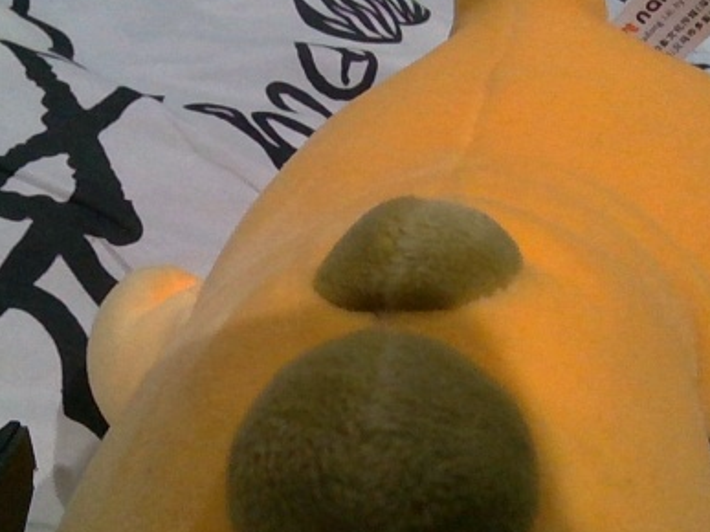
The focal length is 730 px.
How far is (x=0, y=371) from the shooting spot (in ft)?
0.560

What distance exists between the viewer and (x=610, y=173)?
0.362 feet

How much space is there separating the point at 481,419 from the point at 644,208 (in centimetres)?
5.6

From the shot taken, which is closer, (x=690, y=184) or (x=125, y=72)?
(x=690, y=184)

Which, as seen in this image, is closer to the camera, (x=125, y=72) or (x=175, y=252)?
(x=175, y=252)

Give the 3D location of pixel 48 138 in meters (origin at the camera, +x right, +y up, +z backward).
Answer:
(-0.101, 0.042, -0.234)

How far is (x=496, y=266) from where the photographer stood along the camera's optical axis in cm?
7.8

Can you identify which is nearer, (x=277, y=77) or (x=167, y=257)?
(x=167, y=257)

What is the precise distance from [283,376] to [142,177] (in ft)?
0.603

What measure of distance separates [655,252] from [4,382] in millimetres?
145

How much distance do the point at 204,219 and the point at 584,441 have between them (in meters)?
0.180

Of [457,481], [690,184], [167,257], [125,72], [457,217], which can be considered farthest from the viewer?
[125,72]

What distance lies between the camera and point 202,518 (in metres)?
0.067

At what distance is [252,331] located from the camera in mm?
81

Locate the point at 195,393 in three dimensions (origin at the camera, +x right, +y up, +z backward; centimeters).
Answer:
(-1.8, -1.4, -7.9)

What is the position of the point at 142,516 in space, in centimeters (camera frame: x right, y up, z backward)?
(-2.2, -2.6, -7.3)

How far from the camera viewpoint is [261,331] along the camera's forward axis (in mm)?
80

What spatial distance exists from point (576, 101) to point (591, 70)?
10mm

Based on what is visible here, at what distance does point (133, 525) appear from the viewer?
0.073 m

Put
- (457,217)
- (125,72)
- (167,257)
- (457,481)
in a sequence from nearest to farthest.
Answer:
(457,481) → (457,217) → (167,257) → (125,72)

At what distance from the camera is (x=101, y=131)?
245mm

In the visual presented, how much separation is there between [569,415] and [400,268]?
2.1 cm

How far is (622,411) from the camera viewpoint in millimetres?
76
